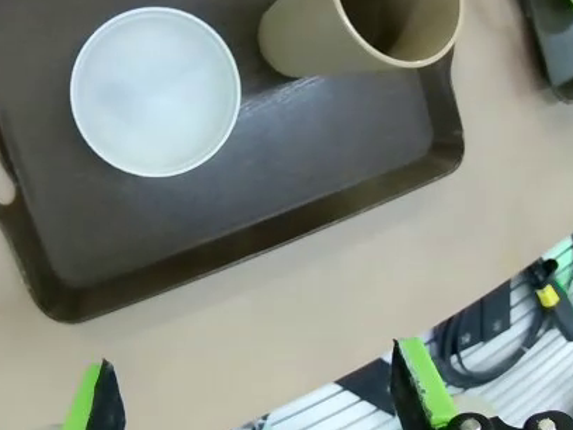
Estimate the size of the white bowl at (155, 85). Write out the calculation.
Real size ≈ 12.7 cm
Edges: (155, 7), (155, 176)
Size in the image = 176 - 7 = 169 px
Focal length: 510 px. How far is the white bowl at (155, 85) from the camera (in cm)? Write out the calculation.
Distance from the camera = focal length · real size / size in the image = 510 · 12.7 / 169 = 38.3 cm
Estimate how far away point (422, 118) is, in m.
0.481
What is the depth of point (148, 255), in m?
0.402
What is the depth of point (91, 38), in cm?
35.3
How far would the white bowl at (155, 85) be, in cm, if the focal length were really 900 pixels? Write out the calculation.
Distance from the camera = focal length · real size / size in the image = 900 · 12.7 / 169 = 67.6 cm
